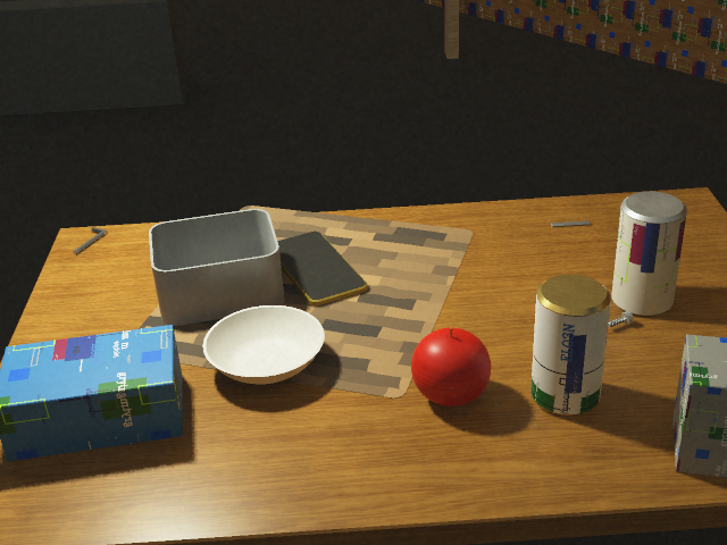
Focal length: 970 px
For this image, determine the depth of the can at column 648, row 252. Give it in millimeters.
1001 mm

From where the camera sits, does the point at column 707, row 435 lie nearer than the bowl at column 264, row 343? Answer yes or no.
yes

Of the two, the phone at column 318, row 269 and the point at column 683, row 382, which is closest to the camera?
the point at column 683, row 382

Compared to the point at column 593, row 493, how much farther from the lens is the point at column 644, row 215 (millimeters)?
157 mm

630 mm — is the point at column 222, row 226 closer than that to the camera? Answer yes or no.
no

